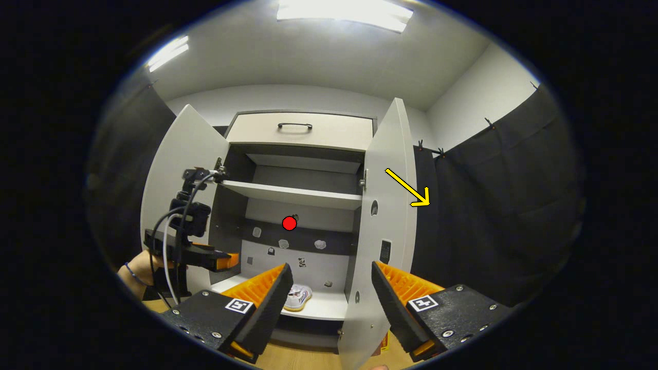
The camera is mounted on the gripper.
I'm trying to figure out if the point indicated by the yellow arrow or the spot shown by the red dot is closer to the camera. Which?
the spot shown by the red dot

